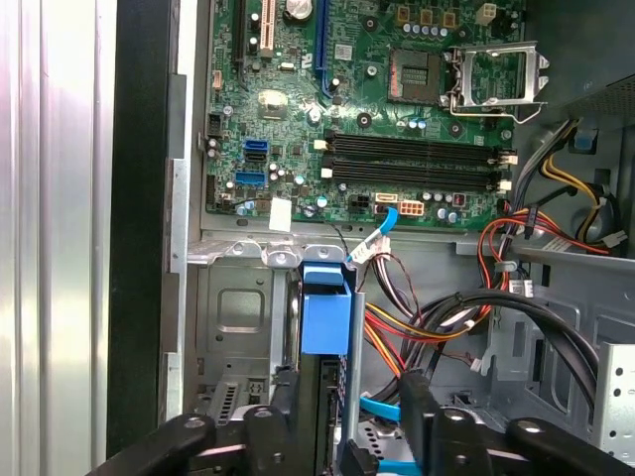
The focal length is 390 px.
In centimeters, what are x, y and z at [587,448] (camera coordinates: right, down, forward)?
(6.7, 5.1, 9.6)

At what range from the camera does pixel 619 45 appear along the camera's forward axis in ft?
0.764

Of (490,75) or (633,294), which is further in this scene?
(490,75)

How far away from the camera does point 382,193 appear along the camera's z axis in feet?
1.001

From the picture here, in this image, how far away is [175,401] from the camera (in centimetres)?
15.7

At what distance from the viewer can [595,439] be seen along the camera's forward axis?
0.186 m

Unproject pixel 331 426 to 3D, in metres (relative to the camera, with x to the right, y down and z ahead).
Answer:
(0.007, 0.085, 0.180)

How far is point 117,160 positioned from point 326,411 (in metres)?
0.137

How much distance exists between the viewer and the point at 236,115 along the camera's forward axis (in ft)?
0.980

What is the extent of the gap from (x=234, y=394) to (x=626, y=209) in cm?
36.0

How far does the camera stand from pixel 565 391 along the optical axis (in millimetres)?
305

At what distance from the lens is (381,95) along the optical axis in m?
0.309

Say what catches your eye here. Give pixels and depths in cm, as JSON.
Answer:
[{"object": "disk", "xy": [325, 317], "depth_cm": 17.2}]

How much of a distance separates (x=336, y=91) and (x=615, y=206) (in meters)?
0.262

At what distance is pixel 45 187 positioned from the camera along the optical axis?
12.02 inches

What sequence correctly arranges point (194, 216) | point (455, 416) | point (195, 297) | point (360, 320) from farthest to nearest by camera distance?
point (195, 297) → point (194, 216) → point (360, 320) → point (455, 416)

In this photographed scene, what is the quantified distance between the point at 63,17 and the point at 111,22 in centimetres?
3.5

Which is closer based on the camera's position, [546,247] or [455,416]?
[455,416]
